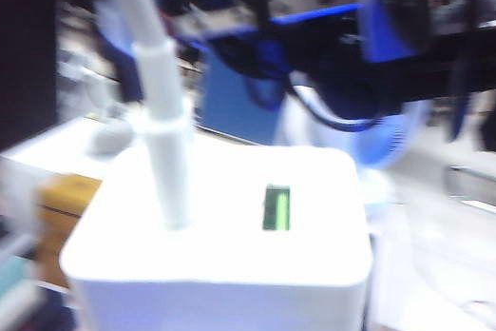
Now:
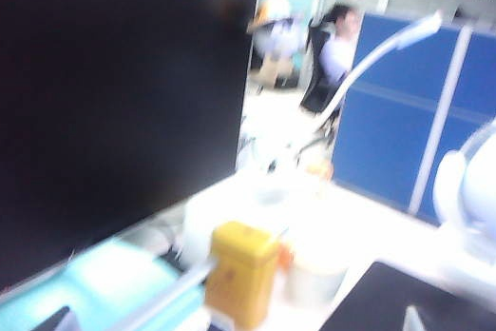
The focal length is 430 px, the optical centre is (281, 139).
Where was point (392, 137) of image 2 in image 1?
hidden
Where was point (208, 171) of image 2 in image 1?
[23, 121]
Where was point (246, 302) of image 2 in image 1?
hidden
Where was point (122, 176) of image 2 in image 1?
out of view
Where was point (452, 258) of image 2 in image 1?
hidden
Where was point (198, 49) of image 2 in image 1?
out of view
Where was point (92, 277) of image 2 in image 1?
out of view
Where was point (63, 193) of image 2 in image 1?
out of view
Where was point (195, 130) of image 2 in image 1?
out of view
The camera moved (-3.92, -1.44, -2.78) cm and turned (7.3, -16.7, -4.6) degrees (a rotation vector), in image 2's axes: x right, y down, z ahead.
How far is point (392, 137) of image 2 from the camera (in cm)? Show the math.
Match in image 1: hidden, so can't triangulate
Depth by eye ≈ 249.6 cm
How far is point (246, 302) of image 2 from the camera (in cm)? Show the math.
Match in image 1: hidden, so can't triangulate
Depth by eye ≈ 57.0 cm
